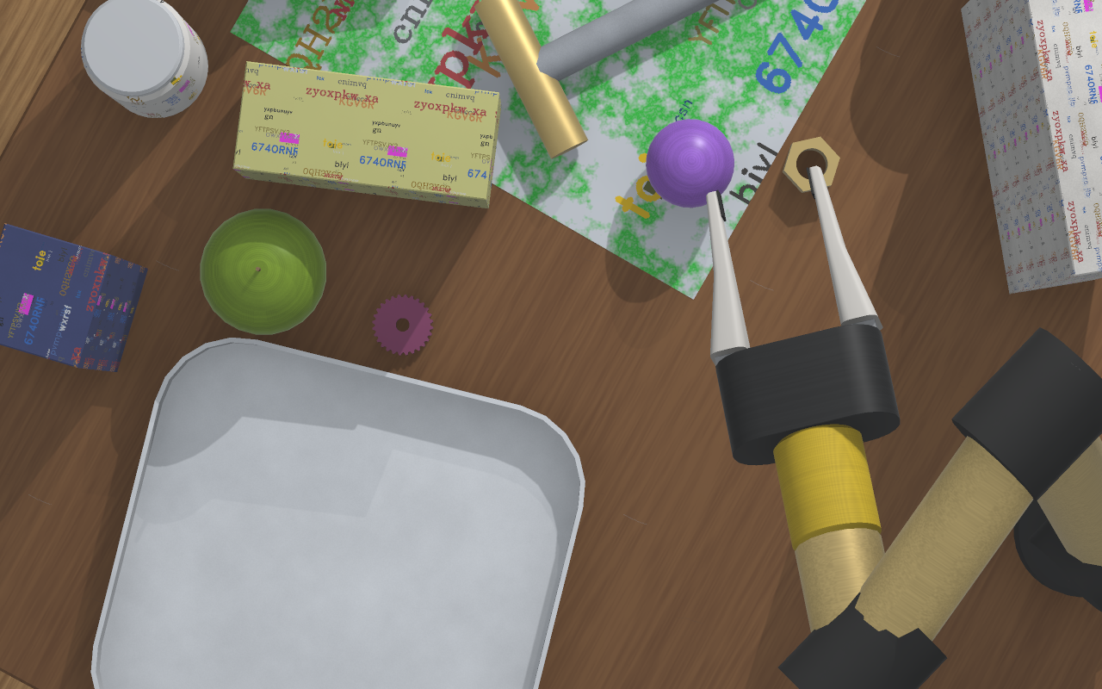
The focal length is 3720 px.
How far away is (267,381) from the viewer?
2.402m

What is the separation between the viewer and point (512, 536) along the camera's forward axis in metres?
2.400

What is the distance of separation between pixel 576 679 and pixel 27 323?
44.5 centimetres

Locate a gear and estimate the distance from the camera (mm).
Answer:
(396, 313), 2399 mm

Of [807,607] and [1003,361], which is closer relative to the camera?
[807,607]

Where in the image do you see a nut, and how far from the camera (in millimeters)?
(815,146), 2391 millimeters

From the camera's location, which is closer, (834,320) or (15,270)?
(15,270)

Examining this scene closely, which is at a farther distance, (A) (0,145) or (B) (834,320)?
(A) (0,145)

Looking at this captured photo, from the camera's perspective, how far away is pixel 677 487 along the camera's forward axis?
240.4 cm

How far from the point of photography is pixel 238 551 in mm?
2400

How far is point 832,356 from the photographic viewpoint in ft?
6.834

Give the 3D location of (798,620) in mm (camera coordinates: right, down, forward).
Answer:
(160, 178, 2402)

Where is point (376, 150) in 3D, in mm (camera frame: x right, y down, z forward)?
(-108, -121, 2310)

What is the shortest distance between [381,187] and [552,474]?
0.228m

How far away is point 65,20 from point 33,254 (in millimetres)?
1167

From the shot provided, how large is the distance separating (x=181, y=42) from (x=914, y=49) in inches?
19.02

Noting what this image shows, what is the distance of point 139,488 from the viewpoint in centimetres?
238.9

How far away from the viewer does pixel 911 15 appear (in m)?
2.410

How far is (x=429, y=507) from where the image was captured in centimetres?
240.1
